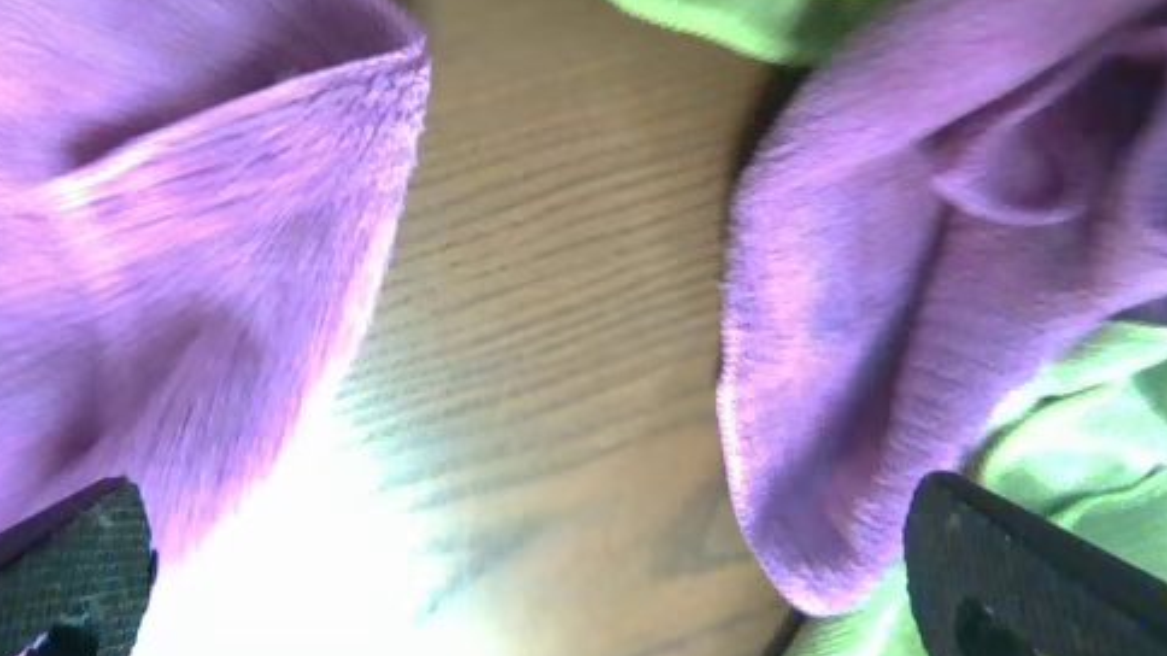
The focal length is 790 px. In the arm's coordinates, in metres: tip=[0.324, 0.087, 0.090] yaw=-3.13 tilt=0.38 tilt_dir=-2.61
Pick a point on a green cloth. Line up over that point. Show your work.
Green cloth: pixel (1163, 399)
Going straight down, the gripper lands at: (378, 295)
Error right in the picture ≈ 0.231 m
Error up in the picture ≈ -0.045 m
Picture right, in the arm's axes = (cos(yaw), sin(yaw)) = (cos(-3.13), sin(-3.13)) = (-1.000, -0.012)
Picture up, in the arm's axes = (-sin(yaw), cos(yaw)) = (0.012, -1.000)
Move = error right * picture right + error up * picture up = 0.231 * (-1.000, -0.012) + (-0.045) * (0.012, -1.000) = (-0.232, 0.042) m
Goal = tip + move = (0.324, 0.087) + (-0.232, 0.042) = (0.092, 0.129) m
Distance to move = sqrt((-0.232)^2 + 0.042^2) = 0.236 m
Lined up before the move (within 0.02 m)? 0.236 >= 0.02, so no
